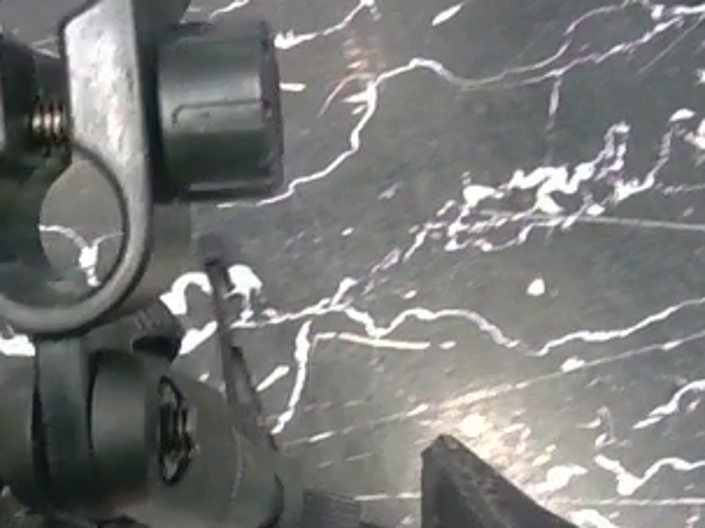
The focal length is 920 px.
Distance, point (338, 226) to point (582, 401) in centimeters? A rough figure will do. Answer: 10 centimetres
Distance, point (682, 345) to point (210, 75) in centimeters? A rough figure will do. Answer: 24 centimetres
Distance, point (487, 336) to point (520, 208) in centimeters? A rough figure will do. Answer: 4 centimetres
What is the depth value of point (487, 336) in centimeters? A rough figure will do. Answer: 29 centimetres
Tell me the distance from the viewpoint to point (582, 401). Measure in centimeters. A rough figure will do. Answer: 29 centimetres
What depth does the camera see point (485, 268) at in centimeters? A rough figure will do. Answer: 30 centimetres
Along the viewing direction, how far away is point (338, 226) in centimeters? A rough figure will do. Answer: 31 centimetres
